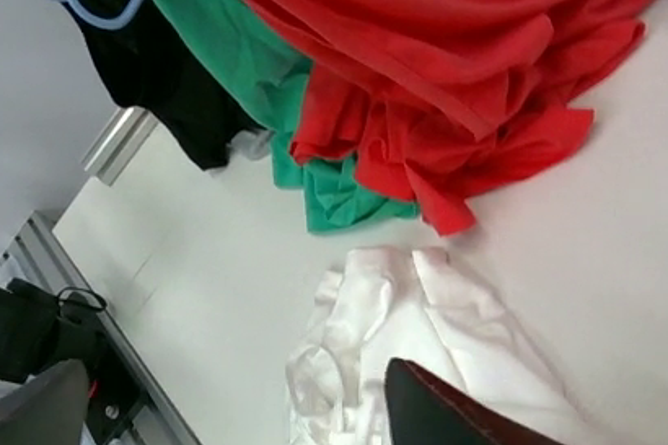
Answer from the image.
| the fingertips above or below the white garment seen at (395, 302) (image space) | Below. |
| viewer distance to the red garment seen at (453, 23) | 14 inches. |
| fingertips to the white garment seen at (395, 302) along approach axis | 8 inches. |
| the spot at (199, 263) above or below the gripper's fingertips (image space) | Above. |
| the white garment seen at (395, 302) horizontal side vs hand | Right. |
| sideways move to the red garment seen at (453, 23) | 5 inches right. |
